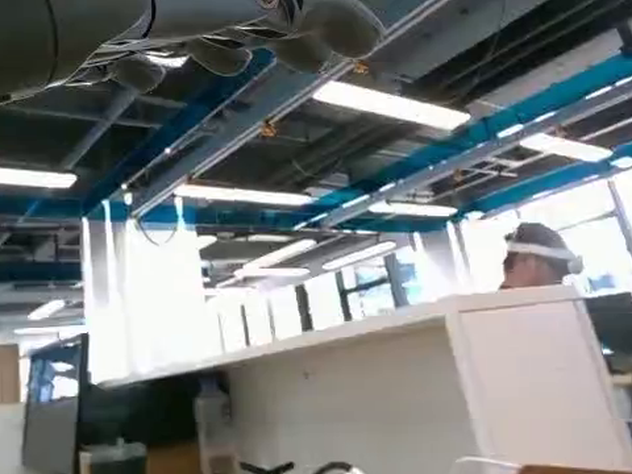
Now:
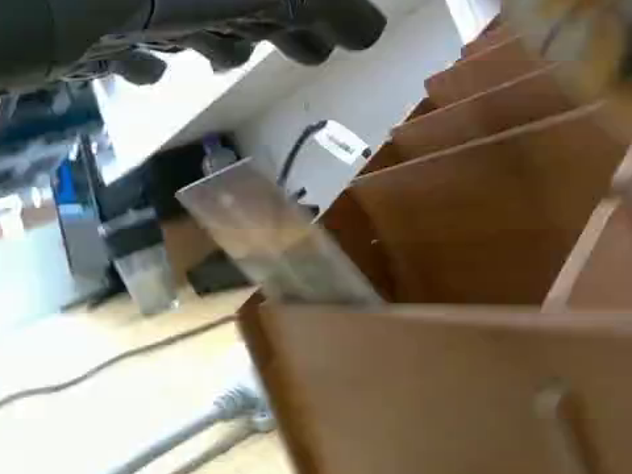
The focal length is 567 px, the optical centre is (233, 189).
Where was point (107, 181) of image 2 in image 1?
[95, 383]
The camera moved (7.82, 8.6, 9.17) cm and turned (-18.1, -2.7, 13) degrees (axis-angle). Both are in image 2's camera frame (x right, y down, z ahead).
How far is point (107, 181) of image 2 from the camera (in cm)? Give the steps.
Match in image 1: (95, 383)
Lens distortion: small
Without the rotation = (95, 383) rotated by (18.1, 2.7, -13) degrees = (155, 218)
Shift in x = 155 - 107 = 48 px
Pixels from centre = 155 - 233 = -78 px
Depth = (focal length * move right - pixels from centre * move ahead) / shift = (567 * 7.82 - (-78) * 9.17) / 48 = (4433.94 - (-715.26)) / 48 = 5149.2 / 48 = 107.3 cm
